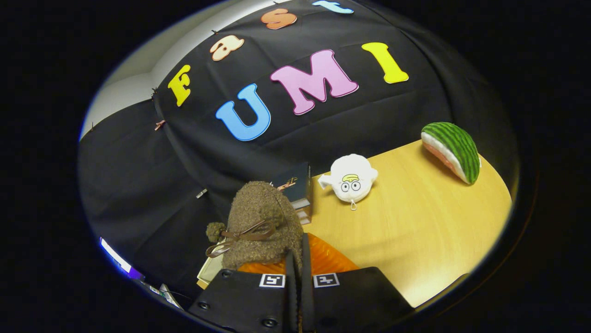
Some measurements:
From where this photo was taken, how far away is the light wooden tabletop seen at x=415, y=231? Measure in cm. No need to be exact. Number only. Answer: 25
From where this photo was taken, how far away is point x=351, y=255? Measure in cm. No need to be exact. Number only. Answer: 30
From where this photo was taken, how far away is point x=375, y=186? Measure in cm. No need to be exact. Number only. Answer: 46
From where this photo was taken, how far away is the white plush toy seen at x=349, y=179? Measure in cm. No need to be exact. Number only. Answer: 44
